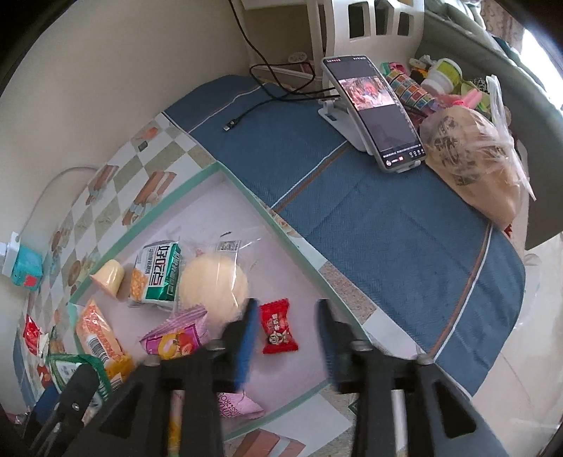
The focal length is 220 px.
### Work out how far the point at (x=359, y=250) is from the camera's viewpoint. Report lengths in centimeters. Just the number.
19.0

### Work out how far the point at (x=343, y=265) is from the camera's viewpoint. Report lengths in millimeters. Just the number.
187

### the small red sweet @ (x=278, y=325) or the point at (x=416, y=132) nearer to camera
small red sweet @ (x=278, y=325)

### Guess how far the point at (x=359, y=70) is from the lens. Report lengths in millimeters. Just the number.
187

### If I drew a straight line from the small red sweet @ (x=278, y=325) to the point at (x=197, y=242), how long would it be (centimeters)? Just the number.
12.0

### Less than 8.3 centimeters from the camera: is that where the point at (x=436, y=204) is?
No

